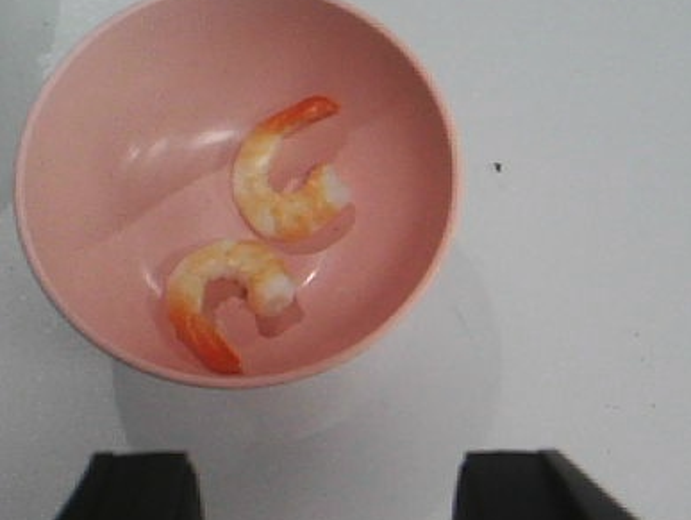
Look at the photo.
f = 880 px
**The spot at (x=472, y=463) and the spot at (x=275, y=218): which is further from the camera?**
The spot at (x=275, y=218).

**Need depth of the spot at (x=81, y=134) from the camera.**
28.5 centimeters.

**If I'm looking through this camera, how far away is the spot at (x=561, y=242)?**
32.7 centimeters.

